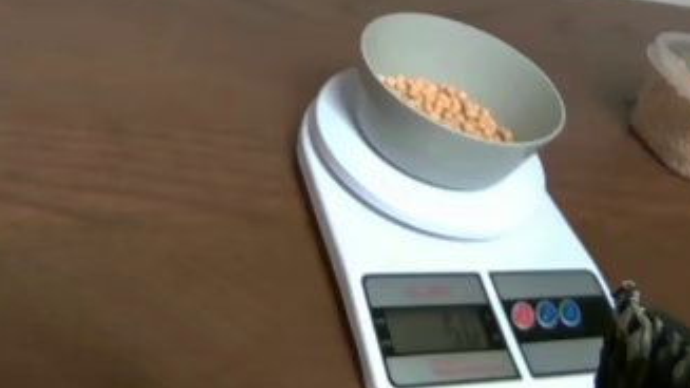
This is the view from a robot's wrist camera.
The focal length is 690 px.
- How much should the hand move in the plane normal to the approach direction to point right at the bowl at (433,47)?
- 9.1 centimetres to the right, 8.6 centimetres down.
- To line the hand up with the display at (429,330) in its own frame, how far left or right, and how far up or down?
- 6.6 centimetres to the right, 16.1 centimetres down.
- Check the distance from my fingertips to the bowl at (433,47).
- Around 34.8 centimetres.
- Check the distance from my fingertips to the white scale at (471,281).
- Around 26.9 centimetres.
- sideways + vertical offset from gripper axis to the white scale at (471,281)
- 9.3 centimetres to the right, 15.9 centimetres down.
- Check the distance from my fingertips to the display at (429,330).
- Around 24.0 centimetres.
